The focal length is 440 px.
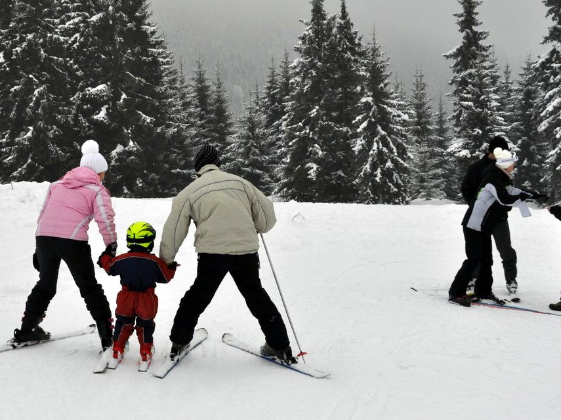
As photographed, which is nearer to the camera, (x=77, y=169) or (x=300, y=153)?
(x=77, y=169)

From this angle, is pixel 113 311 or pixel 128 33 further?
pixel 128 33

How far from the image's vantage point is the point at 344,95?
29.8 m

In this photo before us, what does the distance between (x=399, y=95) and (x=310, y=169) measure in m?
12.4

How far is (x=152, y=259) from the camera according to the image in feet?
13.0

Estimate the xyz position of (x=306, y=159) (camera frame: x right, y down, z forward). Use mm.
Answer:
(1645, -3207, 28285)

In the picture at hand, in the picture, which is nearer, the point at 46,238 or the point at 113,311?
the point at 46,238

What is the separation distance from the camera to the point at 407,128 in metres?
30.8

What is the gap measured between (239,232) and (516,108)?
150 feet

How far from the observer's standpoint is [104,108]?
24.8 meters

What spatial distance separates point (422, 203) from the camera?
3664 centimetres

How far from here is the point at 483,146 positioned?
27.9 meters

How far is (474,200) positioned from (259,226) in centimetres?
397

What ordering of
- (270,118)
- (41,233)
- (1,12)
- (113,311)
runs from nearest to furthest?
(41,233)
(113,311)
(1,12)
(270,118)

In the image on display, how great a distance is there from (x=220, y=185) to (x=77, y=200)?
1448 mm

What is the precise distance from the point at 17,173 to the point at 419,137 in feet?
116

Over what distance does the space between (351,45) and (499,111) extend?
1831 cm

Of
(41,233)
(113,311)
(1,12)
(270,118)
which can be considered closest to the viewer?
(41,233)

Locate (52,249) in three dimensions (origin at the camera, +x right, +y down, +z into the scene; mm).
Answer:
(-2195, 379, 4175)

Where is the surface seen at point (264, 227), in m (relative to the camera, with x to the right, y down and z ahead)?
(-0.16, 0.17, 4.31)

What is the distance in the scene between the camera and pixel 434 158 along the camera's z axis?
45.1m

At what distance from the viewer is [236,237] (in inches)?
156

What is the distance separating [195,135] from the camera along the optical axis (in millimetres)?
36482
